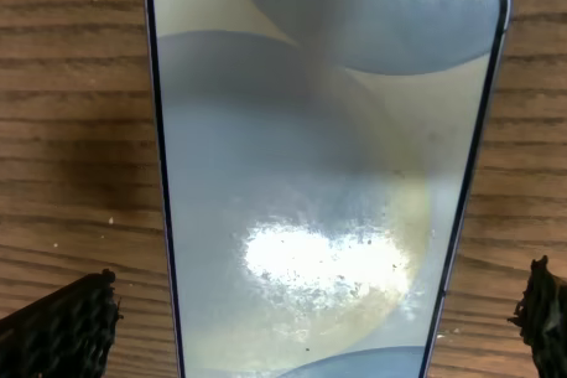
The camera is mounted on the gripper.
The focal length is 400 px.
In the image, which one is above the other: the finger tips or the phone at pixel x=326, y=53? the phone at pixel x=326, y=53
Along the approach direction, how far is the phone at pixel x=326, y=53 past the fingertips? approx. 0.025 m
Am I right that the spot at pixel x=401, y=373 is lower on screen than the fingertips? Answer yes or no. yes
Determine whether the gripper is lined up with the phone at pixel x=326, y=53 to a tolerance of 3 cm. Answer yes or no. no
